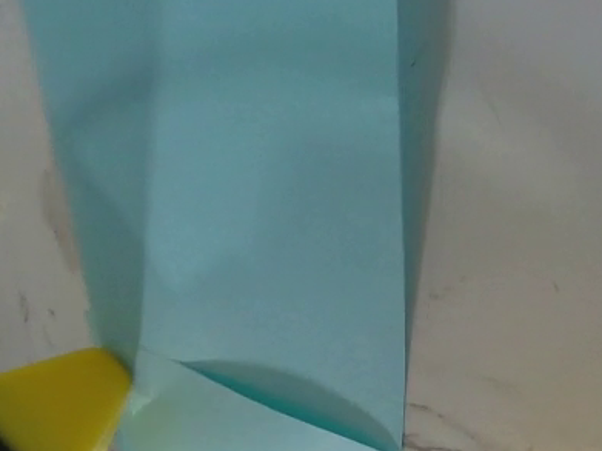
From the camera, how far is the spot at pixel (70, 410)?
approximately 0.14 metres
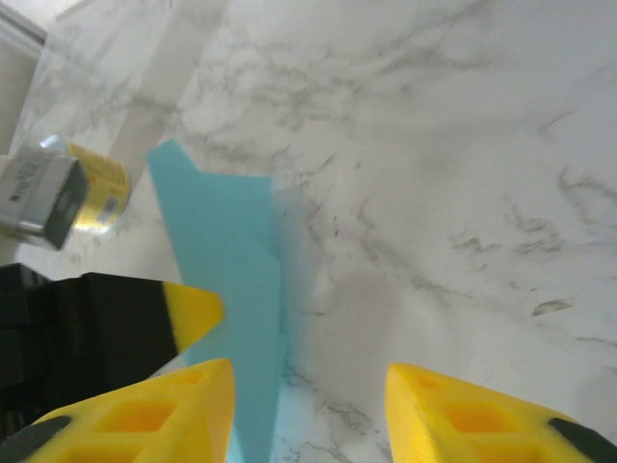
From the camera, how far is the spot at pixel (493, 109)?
approximately 0.20 metres
